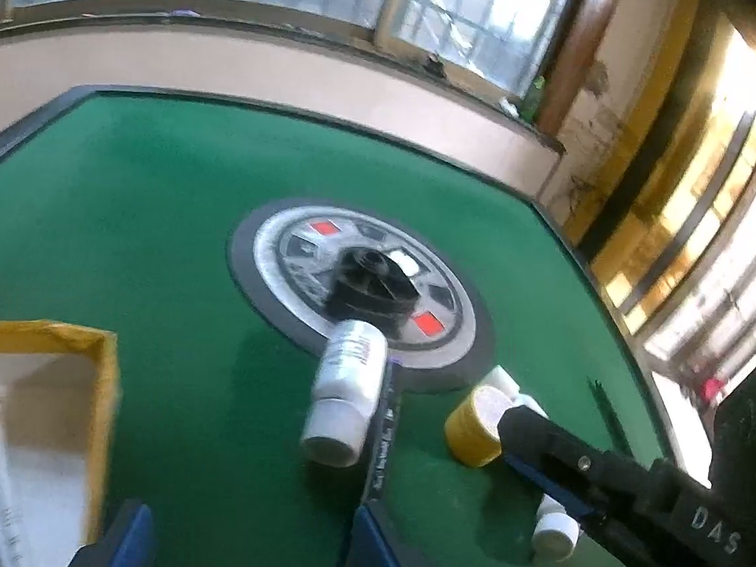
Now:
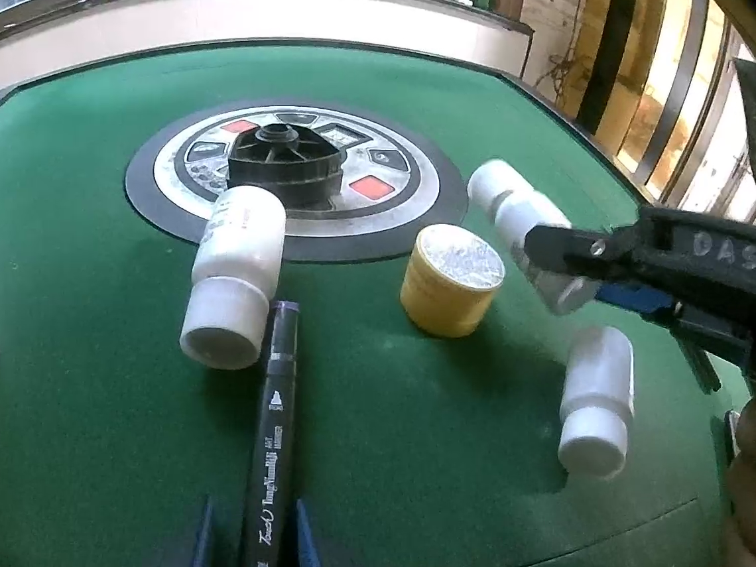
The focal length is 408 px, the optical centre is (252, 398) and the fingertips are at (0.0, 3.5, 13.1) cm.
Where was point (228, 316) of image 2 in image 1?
[345, 431]
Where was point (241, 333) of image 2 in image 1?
[351, 445]
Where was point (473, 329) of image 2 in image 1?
[488, 462]
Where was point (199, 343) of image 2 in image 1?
[318, 447]
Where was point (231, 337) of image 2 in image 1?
[342, 447]
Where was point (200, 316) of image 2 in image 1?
[322, 427]
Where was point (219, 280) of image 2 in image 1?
[342, 401]
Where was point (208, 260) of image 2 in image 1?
[332, 383]
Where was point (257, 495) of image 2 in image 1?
[358, 557]
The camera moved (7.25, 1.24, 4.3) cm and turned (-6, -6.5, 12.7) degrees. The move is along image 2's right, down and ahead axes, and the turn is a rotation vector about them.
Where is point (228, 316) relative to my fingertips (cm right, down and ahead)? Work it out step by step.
Same point in image 1: (345, 431)
Lens distortion: small
With the camera's turn undone = (345, 431) rotated by (6, 6.5, -12.7) degrees = (395, 362)
Disparity in x = 395 − 228 = 167 px
Pixels from centre = 395 − 252 = 143 px
Depth = (focal length × move right − pixels from centre × move ahead) ÷ disparity = (408 × 7.25 − 143 × 4.3) ÷ 167 = (2958 − 614.9) ÷ 167 = 2343.1 ÷ 167 = 14.0 cm
Right of the camera = (x − centre x) × depth ÷ focal length = (228 − 252) × 14.0 ÷ 408 = -0.8 cm
Down from the camera = (y − centre y) × depth ÷ focal length = (316 − 398) × 14.0 ÷ 408 = -2.8 cm
From the fingertips = (right, down, depth) − fingertips = (-0.8, -2.8, 14.0) − (0.0, 3.5, 13.1) = (-0.8, -6.3, 0.9) cm
Would the fingertips close on that exact spot? no
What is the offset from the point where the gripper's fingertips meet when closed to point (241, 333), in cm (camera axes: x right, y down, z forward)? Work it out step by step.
Same point in image 1: (351, 445)
Lens distortion: small
With the camera's turn undone = (351, 445) rotated by (6, 6.5, -12.7) degrees = (404, 374)
Disparity in x = 404 − 241 = 163 px
Pixels from centre = 404 − 252 = 152 px
Depth = (focal length × move right − pixels from centre × move ahead) ÷ disparity = (408 × 7.25 − 152 × 4.3) ÷ 163 = (2958 − 653.6) ÷ 163 = 2304.4 ÷ 163 = 14.1 cm
Right of the camera = (x − centre x) × depth ÷ focal length = (241 − 252) × 14.1 ÷ 408 = -0.4 cm
Down from the camera = (y − centre y) × depth ÷ focal length = (333 − 398) × 14.1 ÷ 408 = -2.2 cm
From the fingertips = (right, down, depth) − fingertips = (-0.4, -2.2, 14.1) − (0.0, 3.5, 13.1) = (-0.4, -5.7, 1.0) cm
Would the fingertips close on that exact spot? no
